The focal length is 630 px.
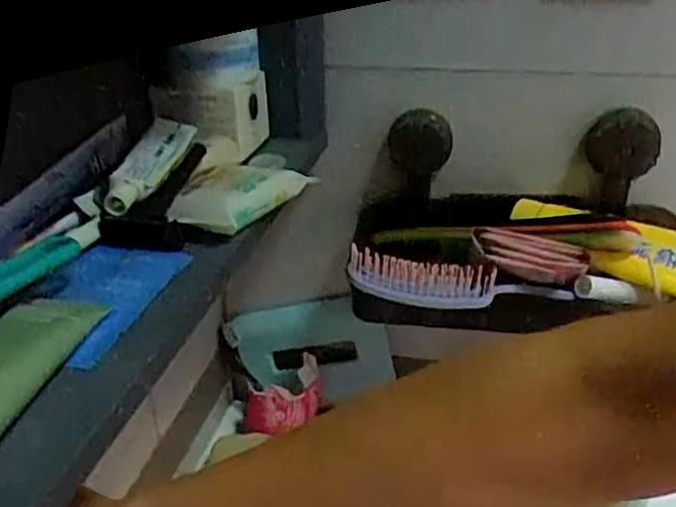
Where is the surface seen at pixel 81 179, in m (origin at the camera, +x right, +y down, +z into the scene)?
(-0.161, -0.046, 0.397)

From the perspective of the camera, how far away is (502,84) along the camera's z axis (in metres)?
0.467

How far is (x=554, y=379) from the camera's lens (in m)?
0.253

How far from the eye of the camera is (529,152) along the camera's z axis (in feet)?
2.014

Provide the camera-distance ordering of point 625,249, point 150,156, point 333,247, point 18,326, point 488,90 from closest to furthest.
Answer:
point 18,326 < point 150,156 < point 625,249 < point 488,90 < point 333,247

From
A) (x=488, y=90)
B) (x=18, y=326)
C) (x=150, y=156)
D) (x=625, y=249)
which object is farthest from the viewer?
(x=488, y=90)

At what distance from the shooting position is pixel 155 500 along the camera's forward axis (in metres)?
0.297

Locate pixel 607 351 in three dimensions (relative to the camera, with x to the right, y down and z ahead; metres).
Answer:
(0.105, 0.038, 0.248)

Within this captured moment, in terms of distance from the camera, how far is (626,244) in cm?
46.6

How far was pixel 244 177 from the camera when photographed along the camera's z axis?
0.395 meters

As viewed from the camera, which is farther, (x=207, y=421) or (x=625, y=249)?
(x=207, y=421)

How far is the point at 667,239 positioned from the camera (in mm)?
474

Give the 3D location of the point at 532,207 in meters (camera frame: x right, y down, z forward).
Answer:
(0.156, -0.037, 0.510)

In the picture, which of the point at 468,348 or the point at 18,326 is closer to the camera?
the point at 18,326

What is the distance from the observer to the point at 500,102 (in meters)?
0.499

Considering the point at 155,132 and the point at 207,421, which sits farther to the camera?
the point at 207,421

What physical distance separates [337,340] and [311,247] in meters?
0.121

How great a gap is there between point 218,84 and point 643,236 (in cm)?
32.7

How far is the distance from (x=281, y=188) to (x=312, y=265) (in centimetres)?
20.9

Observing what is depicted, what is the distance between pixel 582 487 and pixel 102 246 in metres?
0.269

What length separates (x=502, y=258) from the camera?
0.475 metres

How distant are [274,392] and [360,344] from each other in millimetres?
106

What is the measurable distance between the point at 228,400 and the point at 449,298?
0.335 m
